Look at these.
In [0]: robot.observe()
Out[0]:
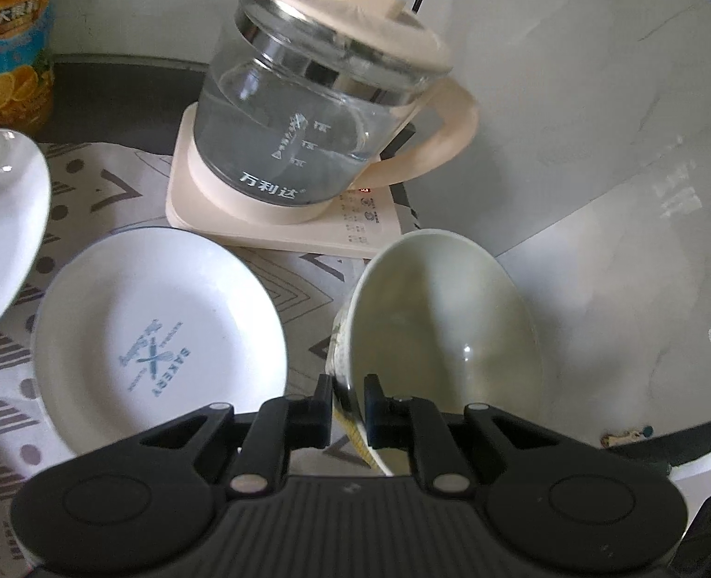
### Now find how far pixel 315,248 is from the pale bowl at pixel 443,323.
Approximately 127 mm

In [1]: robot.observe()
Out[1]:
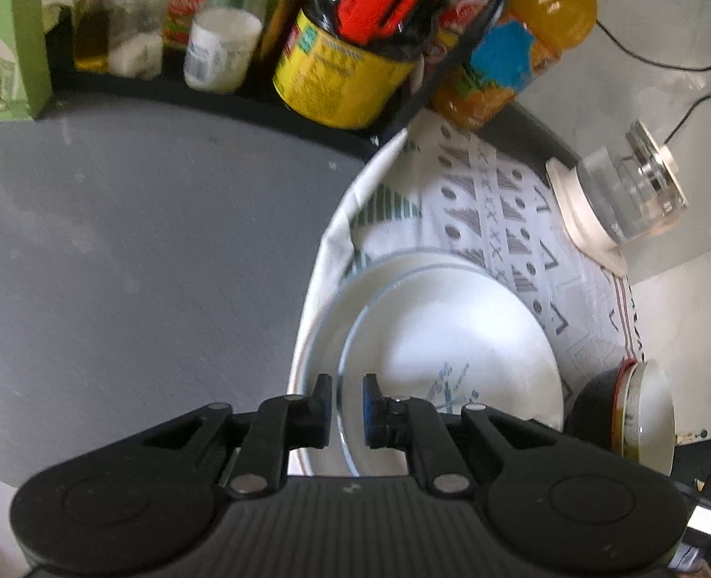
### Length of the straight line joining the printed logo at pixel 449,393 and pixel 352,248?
Approximately 117 mm

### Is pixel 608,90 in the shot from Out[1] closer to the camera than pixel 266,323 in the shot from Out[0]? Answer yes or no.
No

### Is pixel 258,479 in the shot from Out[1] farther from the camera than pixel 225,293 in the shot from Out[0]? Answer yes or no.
No

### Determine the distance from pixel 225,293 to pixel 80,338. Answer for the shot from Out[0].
Approximately 111 mm

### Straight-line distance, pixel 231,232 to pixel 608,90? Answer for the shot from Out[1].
Approximately 545 mm

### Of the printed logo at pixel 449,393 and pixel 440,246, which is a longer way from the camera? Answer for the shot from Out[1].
Pixel 440,246

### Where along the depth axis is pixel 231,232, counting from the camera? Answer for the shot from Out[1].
Approximately 218 mm

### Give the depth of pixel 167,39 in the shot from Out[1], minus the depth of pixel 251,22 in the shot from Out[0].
62 mm

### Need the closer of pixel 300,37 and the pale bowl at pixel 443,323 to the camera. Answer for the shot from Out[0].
Pixel 300,37

